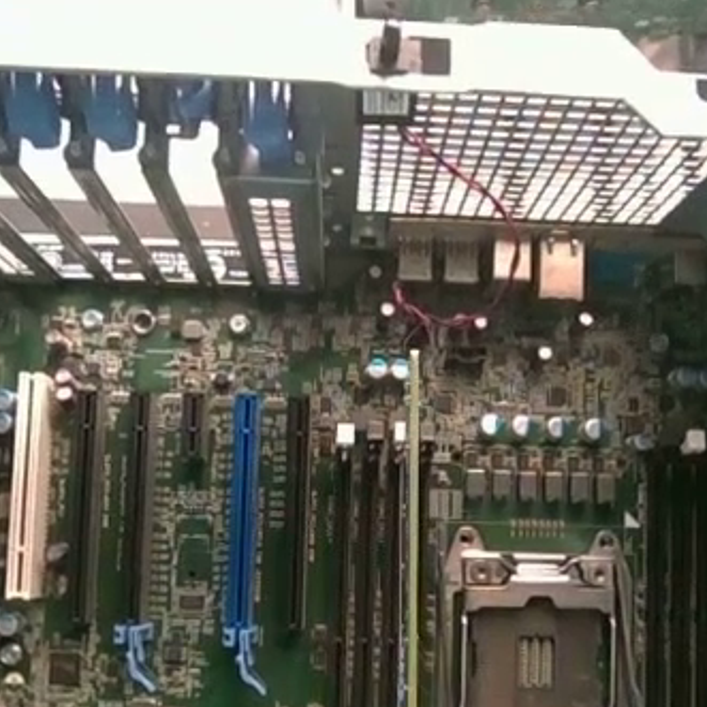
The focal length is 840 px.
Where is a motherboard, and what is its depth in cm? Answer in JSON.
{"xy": [270, 592], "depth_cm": 33.1}
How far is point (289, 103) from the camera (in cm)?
22.4
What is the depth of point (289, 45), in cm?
19.1
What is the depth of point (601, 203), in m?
0.294
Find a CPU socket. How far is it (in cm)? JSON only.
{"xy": [535, 652], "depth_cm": 33.1}
